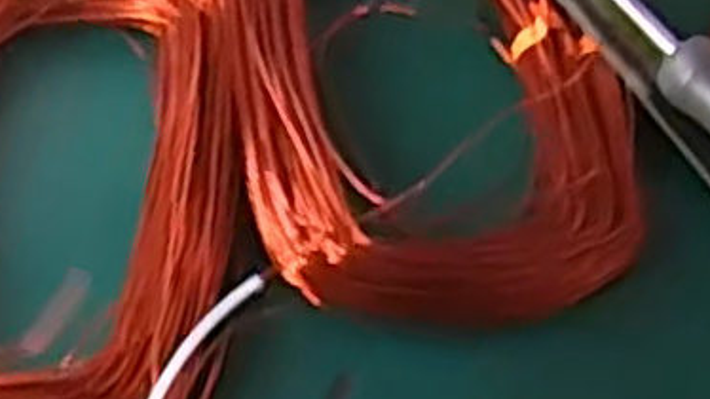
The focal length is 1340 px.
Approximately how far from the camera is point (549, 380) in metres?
0.379

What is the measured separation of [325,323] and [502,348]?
2.02 inches

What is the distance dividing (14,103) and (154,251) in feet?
0.324

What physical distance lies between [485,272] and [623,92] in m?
0.075

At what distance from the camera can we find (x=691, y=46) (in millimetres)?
393

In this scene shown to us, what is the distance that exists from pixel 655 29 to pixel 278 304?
0.142 metres

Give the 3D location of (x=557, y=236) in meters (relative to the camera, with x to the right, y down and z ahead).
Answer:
(0.058, 0.011, 0.382)

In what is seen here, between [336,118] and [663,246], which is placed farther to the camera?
[336,118]

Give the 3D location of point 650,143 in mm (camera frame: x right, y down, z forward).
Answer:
(89, -17, 403)

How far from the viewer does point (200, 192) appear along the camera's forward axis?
15.25 inches

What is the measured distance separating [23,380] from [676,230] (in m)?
0.190

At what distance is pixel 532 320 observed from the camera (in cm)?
38.6

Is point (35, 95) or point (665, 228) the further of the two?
point (35, 95)

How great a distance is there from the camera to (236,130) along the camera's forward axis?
0.396m

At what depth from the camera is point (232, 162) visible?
1.287 feet

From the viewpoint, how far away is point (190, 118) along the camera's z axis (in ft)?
1.298

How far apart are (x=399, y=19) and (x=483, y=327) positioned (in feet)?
0.369

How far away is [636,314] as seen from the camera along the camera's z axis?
386 mm

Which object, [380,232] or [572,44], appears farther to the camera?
[572,44]

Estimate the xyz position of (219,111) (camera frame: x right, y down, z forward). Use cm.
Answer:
(-4.0, -2.6, 39.8)

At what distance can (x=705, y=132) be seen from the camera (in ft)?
1.276
